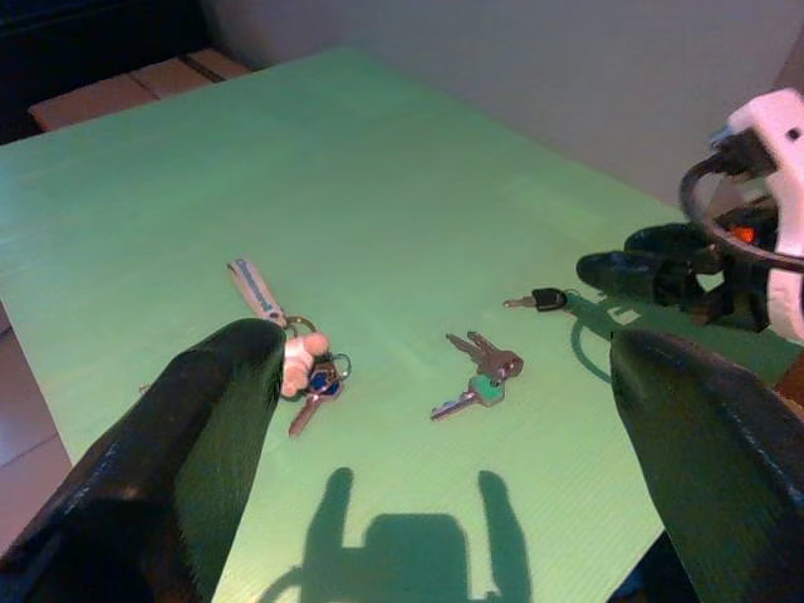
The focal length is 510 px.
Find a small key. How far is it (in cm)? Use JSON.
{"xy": [548, 298], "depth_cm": 36.3}
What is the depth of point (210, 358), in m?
0.077
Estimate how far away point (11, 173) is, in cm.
46.2
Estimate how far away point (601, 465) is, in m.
0.291
